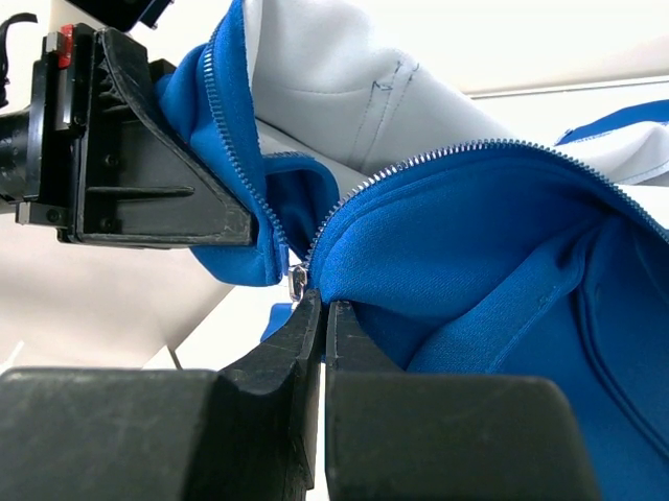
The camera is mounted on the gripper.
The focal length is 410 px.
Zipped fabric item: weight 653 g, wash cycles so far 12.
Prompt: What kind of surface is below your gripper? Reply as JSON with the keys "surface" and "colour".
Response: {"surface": "plain, flat surface", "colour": "white"}

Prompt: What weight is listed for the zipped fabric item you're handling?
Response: Its listed weight is 653 g.

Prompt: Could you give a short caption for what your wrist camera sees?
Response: Black grippers working on a zippered garment

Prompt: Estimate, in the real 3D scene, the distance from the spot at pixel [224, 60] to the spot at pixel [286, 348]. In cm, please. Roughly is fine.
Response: approx. 12cm

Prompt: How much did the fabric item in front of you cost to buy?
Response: Can't tell its price from the photo

